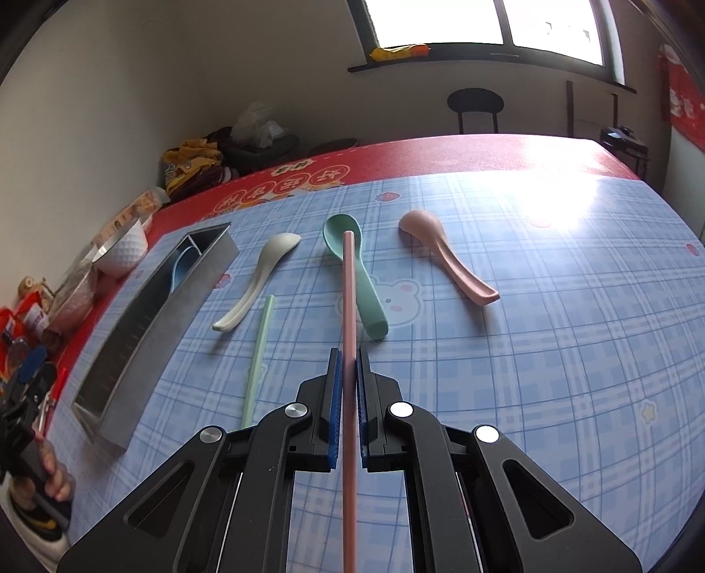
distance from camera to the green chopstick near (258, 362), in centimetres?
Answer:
19 centimetres.
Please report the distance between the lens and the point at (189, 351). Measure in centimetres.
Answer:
22 centimetres.
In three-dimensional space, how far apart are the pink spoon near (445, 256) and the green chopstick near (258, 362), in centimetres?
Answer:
17 centimetres.
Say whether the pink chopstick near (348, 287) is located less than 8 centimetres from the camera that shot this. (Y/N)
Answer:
N.
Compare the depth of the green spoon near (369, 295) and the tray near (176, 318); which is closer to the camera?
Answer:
The green spoon.
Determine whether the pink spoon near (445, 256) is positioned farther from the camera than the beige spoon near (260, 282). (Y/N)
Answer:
N.
